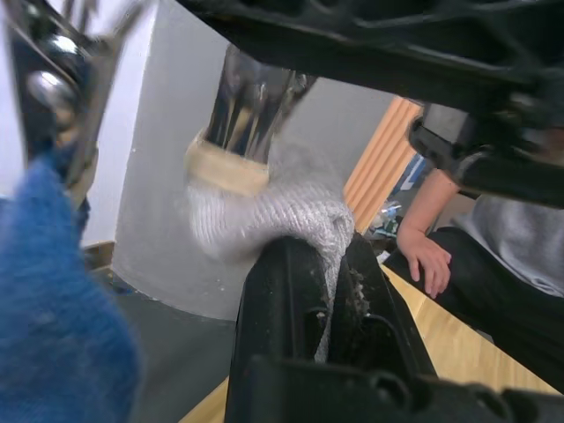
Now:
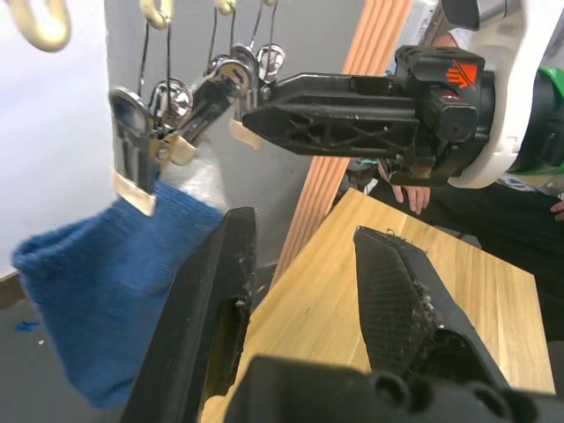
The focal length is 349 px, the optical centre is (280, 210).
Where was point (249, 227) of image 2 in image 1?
on the gripper
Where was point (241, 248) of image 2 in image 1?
on the gripper
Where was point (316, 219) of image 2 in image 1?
hidden
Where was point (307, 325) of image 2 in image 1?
hidden
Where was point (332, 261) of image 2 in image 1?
hidden
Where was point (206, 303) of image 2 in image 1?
on the gripper
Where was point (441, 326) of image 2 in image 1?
on the gripper
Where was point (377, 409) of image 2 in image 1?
on the gripper
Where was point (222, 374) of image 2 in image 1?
on the gripper
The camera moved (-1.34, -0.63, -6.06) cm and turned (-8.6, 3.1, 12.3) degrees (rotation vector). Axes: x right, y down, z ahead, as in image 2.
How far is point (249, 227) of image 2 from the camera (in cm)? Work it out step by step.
Same point in image 1: it moves with the camera, so can't triangulate
Estimated depth ≈ 8.2 cm
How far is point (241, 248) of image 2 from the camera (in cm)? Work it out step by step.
Same point in image 1: it moves with the camera, so can't triangulate
Estimated depth ≈ 7.4 cm
